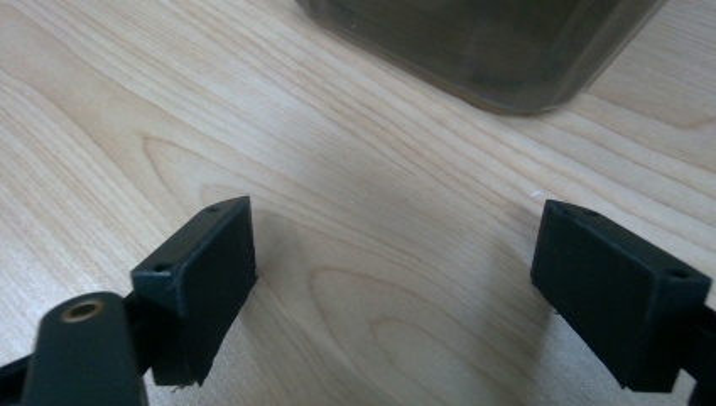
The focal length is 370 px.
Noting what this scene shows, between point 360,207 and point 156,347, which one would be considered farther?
point 360,207

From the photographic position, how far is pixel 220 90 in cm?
13.5

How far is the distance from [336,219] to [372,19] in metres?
0.08

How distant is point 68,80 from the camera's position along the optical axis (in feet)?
0.45

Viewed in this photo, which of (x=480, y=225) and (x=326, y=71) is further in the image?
(x=326, y=71)

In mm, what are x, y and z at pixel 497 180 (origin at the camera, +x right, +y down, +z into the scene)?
(44, -7, 116)

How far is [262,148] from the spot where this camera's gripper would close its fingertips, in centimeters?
4.8

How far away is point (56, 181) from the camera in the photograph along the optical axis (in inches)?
4.58

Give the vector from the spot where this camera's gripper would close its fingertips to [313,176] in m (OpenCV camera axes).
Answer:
(-0.023, -0.015, 0.004)

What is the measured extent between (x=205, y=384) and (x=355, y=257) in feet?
0.16

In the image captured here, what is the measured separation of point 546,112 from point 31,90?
0.616 ft

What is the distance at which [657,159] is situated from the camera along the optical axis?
119mm

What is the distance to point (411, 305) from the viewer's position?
0.10m

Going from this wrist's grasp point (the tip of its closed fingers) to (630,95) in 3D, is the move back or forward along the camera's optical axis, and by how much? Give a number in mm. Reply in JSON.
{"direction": "forward", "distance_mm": 20}

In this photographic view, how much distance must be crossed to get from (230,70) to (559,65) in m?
0.11

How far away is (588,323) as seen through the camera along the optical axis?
0.07m

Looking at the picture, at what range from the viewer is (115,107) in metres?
0.13

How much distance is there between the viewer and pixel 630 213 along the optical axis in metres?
0.11

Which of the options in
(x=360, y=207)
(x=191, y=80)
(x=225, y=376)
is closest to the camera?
(x=225, y=376)

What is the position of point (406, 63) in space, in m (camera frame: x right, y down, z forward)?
(0.018, -0.053, 0.139)

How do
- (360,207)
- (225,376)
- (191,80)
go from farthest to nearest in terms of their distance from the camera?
(191,80), (360,207), (225,376)

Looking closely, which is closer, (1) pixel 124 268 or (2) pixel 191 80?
(1) pixel 124 268

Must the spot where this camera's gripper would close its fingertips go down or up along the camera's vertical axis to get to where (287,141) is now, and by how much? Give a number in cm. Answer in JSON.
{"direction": "up", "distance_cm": 2.7}

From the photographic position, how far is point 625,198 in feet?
0.37

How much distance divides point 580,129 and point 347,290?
97 millimetres

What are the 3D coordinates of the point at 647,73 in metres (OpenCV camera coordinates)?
(0.110, -0.049, 0.138)

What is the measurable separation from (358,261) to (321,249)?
1.1 cm
